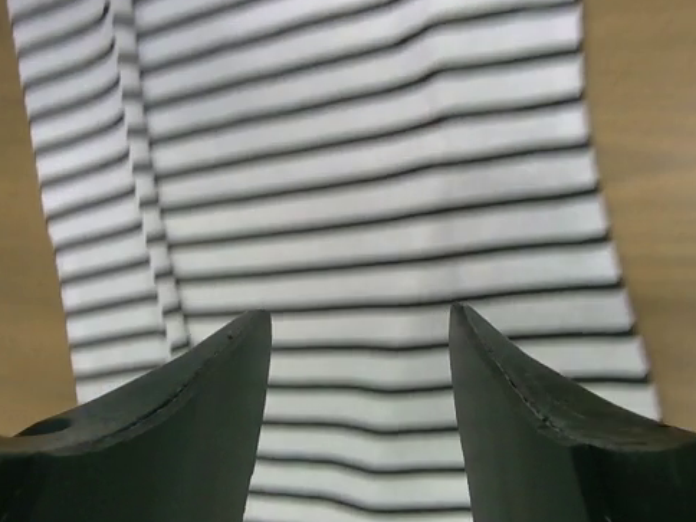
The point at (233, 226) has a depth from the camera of 28.7 centimetres.
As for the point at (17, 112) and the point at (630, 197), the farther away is the point at (17, 112).
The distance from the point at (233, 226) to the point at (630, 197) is 18.2 centimetres.
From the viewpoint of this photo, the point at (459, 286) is 24.1 centimetres away.
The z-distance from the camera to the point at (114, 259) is 32.4 centimetres.
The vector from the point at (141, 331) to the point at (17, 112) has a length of 15.4 centimetres.
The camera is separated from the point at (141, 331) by 32.1 centimetres.
